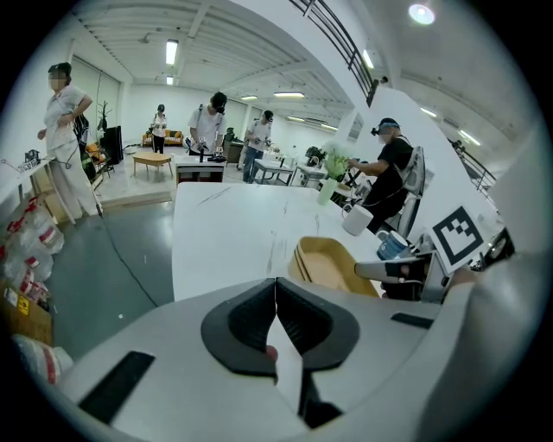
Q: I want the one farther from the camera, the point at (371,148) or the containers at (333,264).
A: the point at (371,148)
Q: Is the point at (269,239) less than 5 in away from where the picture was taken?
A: no
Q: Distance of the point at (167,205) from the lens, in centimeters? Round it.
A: 141 cm
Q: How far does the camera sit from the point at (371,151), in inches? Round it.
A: 111 in
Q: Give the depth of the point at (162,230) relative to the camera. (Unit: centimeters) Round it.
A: 110 cm
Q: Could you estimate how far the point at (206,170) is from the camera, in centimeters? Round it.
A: 143 cm
